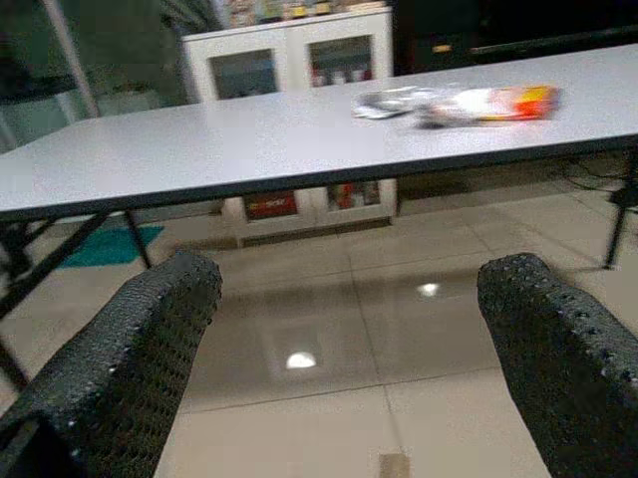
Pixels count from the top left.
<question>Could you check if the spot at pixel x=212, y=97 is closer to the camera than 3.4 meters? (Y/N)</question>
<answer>Y.</answer>
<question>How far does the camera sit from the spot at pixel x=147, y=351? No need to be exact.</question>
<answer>7 centimeters.</answer>
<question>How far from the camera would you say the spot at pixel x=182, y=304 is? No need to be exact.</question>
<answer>8 centimeters.</answer>
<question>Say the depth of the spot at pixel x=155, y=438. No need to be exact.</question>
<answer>7 centimeters.</answer>
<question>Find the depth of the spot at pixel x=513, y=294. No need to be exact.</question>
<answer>9 centimeters.</answer>
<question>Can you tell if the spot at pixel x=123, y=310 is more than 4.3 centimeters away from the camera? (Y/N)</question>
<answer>Y.</answer>
